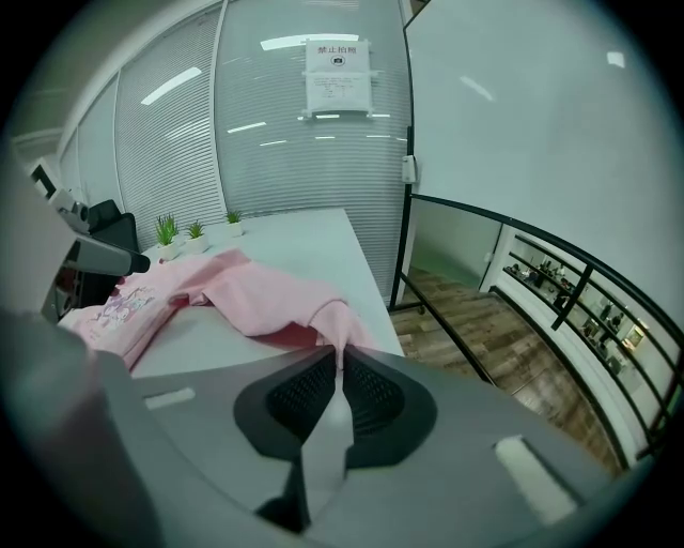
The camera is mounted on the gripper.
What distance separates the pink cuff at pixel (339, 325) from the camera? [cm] Depth: 12.2 cm.
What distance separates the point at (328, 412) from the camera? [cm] Depth: 9.1 cm.
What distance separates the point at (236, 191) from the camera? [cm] Depth: 76.7 cm.
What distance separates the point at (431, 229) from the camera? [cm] Depth: 104.0 cm.
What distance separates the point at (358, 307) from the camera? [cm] Depth: 18.5 cm.
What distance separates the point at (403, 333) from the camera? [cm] Depth: 100.8 cm.
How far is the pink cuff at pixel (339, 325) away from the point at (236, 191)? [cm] Somewhere around 99.8 cm.
